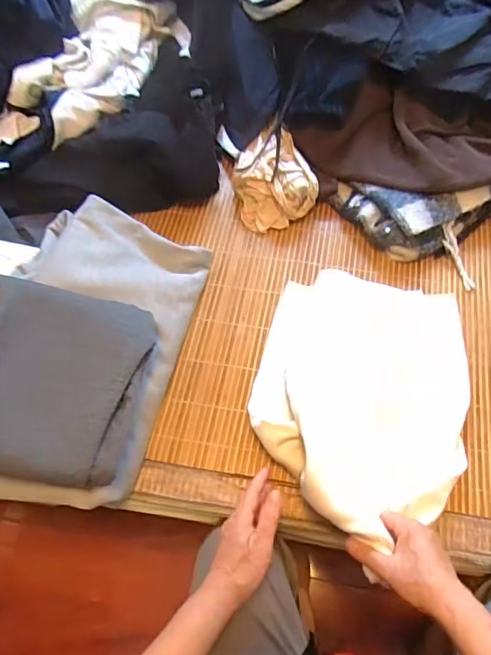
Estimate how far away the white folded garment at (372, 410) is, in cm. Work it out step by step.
Edge pixels: (383, 283), (383, 552)
Real size ≈ 36.1 cm
Size in the image = 552 - 283 = 269 px
Focal length ≈ 460 px
Distance = focal length · real size / size in the image = 460 · 36.1 / 269 = 61.7 cm
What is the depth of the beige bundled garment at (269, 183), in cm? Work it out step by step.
Edge pixels: (253, 139), (302, 218)
Real size ≈ 15.9 cm
Size in the image = √((302 - 253)² + (218 - 139)²) = 93 px
Distance = focal length · real size / size in the image = 460 · 15.9 / 93 = 78.6 cm
